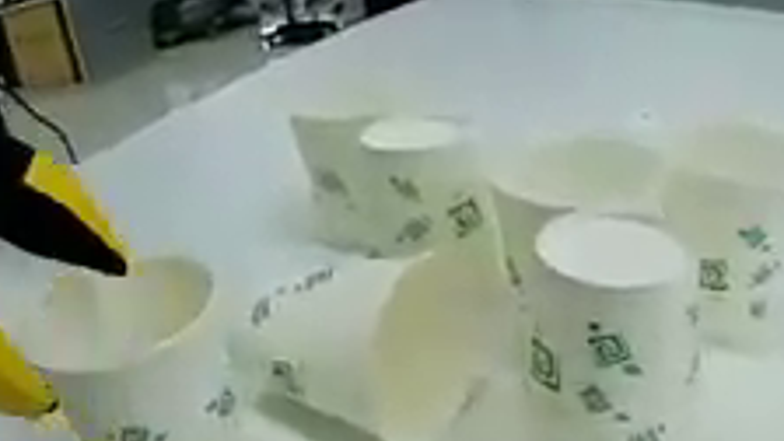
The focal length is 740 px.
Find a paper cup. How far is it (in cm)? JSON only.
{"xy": [376, 344], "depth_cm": 25.3}
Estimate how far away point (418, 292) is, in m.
0.267
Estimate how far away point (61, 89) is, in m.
4.224
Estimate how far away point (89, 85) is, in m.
4.139
